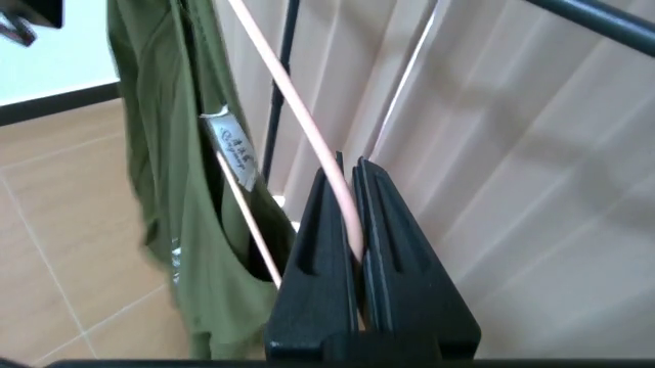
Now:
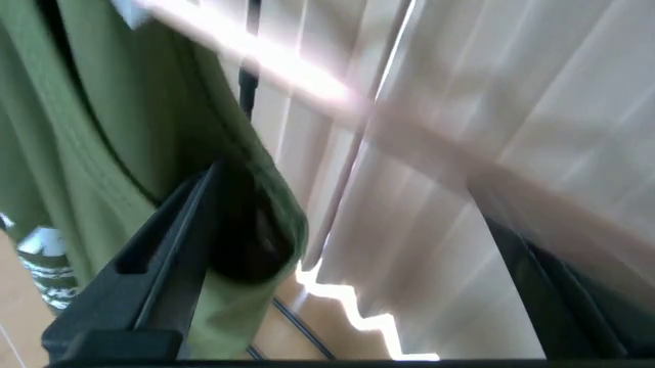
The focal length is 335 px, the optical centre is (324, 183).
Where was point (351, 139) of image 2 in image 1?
[368, 136]
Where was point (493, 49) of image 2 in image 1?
[499, 69]
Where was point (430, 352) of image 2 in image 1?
hidden
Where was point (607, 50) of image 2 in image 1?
[596, 79]
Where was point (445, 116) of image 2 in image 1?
[453, 123]
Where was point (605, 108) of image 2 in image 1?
[592, 130]
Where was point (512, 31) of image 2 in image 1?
[515, 54]
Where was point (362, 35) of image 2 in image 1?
[385, 45]
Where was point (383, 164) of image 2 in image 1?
[394, 161]
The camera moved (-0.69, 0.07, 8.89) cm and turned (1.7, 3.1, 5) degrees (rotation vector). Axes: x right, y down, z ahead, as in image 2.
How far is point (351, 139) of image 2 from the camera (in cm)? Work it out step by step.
Same point in image 1: (368, 136)
Lens distortion: small
Corrected for the turn = (368, 136) rotated by (-1.7, -3.1, -5) degrees = (346, 143)
Parallax in x = 346 - 351 = -5 px, too small to triangulate
Depth by eye ≈ 79.1 cm
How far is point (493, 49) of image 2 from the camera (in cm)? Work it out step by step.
Same point in image 1: (499, 69)
Lens distortion: small
Corrected for the turn = (499, 69) rotated by (-1.7, -3.1, -5) degrees = (465, 69)
Parallax in x = 465 - 493 = -28 px
Pixels from centre = 465 - 324 = 141 px
Depth = (focal length * move right - pixels from centre * move ahead) / parallax = (335 * (-0.69) - 141 * 8.89) / (-28) = (-231.15 - 1253.49) / (-28) = -1484.64 / (-28) = 53.0 cm
